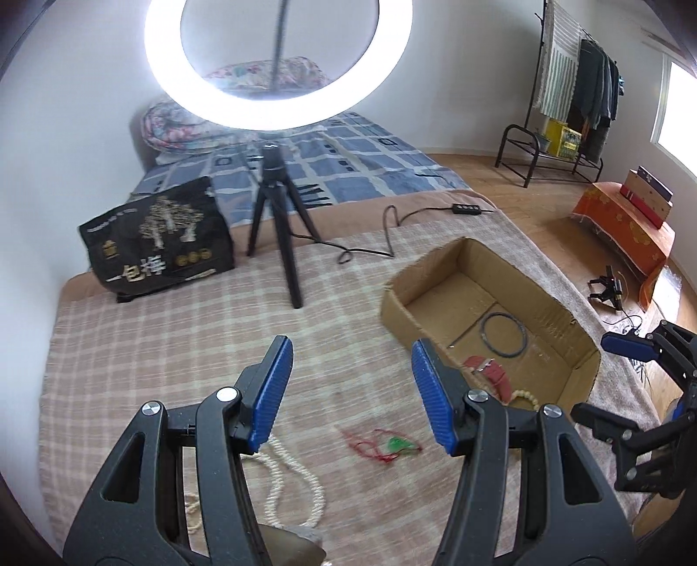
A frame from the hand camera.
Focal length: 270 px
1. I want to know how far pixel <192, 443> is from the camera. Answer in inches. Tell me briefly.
Around 2.4 inches.
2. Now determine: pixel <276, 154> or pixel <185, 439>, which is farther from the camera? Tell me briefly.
Pixel <276, 154>, I'd say.
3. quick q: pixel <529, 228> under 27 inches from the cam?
No
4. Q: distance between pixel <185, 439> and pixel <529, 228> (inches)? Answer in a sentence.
It's about 55.7 inches.
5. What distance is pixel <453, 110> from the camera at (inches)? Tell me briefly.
Maybe 58.3 inches.
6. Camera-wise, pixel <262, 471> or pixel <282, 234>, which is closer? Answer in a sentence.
The closer one is pixel <262, 471>.
